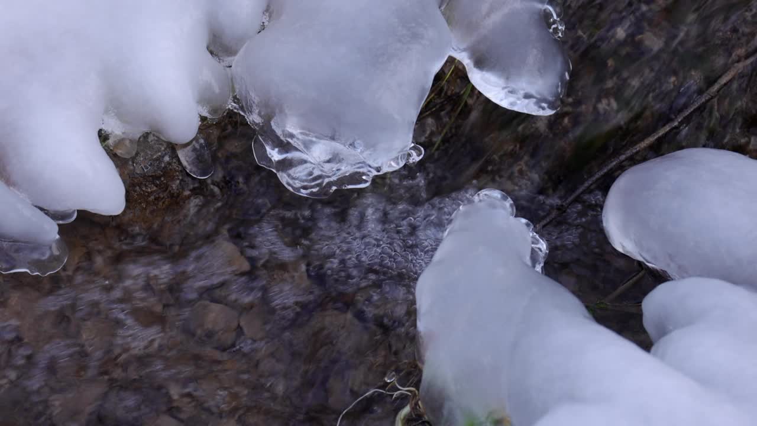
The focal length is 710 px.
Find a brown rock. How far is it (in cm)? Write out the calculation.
Position in the image: (213, 323)
Opposite edges: (191, 310), (235, 337)
Size in the image = √((235 - 191)² + (337 - 310)²) = 52 px
Real size ≈ 5.0 cm
Distance from the camera = focal length · real size / size in the image = 710 · 5.0 / 52 = 68.3 cm
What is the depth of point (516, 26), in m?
0.55
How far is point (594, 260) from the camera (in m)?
0.72
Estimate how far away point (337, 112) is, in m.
0.49
